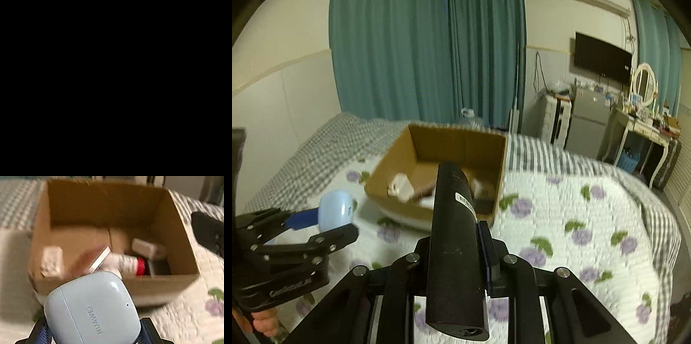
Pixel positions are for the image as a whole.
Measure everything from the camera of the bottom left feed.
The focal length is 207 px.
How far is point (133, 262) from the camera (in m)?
0.329
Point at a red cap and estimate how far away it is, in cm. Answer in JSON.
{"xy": [141, 266], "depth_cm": 32.8}
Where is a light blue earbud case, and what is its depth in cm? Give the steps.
Pixel: (92, 316)
Endpoints: (53, 338), (132, 300)
Span in pixels = sqrt((132 - 53)^2 + (338 - 300)^2) = 88 px
True span ≈ 4.5 cm
Depth = focal length * true span / span in pixels = 207 * 4.5 / 88 = 10.6 cm
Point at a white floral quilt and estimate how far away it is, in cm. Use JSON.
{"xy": [202, 332], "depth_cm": 28.6}
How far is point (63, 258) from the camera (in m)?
0.357
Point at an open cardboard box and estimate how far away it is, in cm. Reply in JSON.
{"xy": [181, 241], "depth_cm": 29.5}
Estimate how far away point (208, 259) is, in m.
0.386
